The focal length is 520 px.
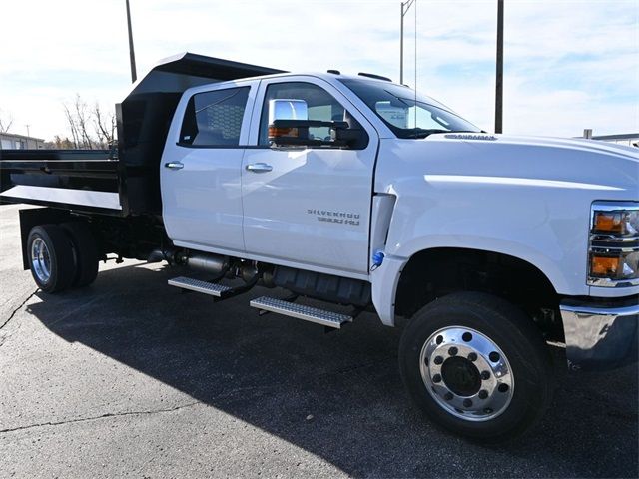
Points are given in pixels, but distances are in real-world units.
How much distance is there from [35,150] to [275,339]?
17.3 feet

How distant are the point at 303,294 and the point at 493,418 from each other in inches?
67.4

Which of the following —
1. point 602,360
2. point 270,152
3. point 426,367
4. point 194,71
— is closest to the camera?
point 602,360

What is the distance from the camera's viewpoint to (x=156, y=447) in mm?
2994

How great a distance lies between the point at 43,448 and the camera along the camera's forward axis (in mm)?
3027

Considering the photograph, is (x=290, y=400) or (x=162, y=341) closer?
(x=290, y=400)

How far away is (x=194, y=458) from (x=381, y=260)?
1.59 metres

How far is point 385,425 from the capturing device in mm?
3172

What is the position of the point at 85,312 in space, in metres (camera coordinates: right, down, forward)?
(-2.47, 0.77, 5.52)

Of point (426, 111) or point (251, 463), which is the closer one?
point (251, 463)

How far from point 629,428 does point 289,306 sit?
2.30m

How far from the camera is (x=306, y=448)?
116 inches

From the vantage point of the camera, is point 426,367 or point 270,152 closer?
point 426,367

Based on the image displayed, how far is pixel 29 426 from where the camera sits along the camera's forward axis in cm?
327

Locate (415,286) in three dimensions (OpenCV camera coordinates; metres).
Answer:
(0.64, 0.32, 3.50)

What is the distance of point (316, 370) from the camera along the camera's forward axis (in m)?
3.98

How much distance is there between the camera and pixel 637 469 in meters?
2.68

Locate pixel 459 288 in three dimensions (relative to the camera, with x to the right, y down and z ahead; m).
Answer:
(0.93, 0.33, 3.46)

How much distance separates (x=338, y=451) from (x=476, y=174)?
1.72m

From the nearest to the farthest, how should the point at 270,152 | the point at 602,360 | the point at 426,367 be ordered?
the point at 602,360
the point at 426,367
the point at 270,152

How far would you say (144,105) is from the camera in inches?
197

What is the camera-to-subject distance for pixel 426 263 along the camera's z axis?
338 centimetres

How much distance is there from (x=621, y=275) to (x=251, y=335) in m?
3.11
